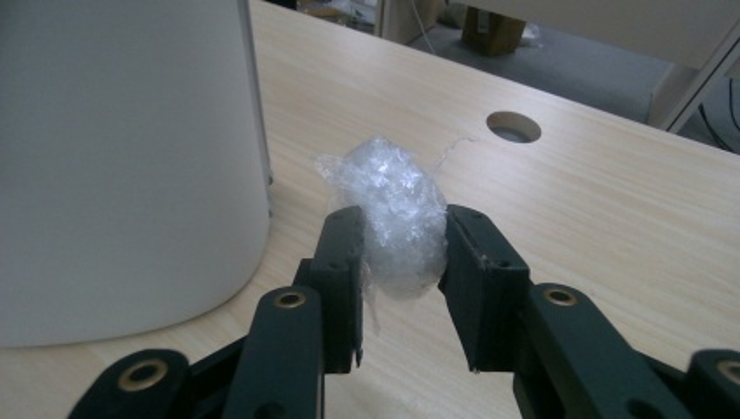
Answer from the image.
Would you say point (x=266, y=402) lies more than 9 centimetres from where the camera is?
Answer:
No
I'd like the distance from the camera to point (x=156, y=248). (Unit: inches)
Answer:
6.1 inches
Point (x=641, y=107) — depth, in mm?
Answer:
1517 millimetres
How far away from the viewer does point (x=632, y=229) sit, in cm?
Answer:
26.5 centimetres
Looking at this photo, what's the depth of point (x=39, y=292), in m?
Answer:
0.154 metres
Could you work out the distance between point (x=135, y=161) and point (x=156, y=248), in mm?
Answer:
45 millimetres
